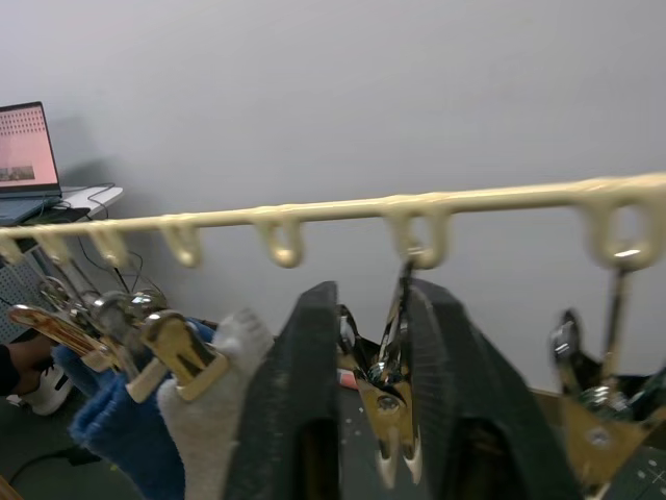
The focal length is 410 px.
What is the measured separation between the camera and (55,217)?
0.896m

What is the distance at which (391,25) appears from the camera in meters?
0.707

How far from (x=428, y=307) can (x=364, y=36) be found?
2.485 ft

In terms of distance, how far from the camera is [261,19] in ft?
2.534

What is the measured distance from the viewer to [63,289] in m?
0.167

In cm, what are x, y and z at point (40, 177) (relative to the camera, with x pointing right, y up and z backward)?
(-72.0, 17.0, -98.6)

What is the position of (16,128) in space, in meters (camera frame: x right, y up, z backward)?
(-0.766, 0.286, -0.969)

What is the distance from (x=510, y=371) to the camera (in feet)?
0.231

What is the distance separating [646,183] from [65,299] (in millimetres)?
195

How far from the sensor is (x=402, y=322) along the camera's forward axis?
0.099 meters

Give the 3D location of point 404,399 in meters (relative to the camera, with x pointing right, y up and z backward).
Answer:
(0.019, -0.041, -0.109)

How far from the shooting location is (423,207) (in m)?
0.096

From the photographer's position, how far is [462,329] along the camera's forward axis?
0.077 m

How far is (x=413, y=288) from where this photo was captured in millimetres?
94

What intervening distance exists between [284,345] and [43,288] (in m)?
0.141
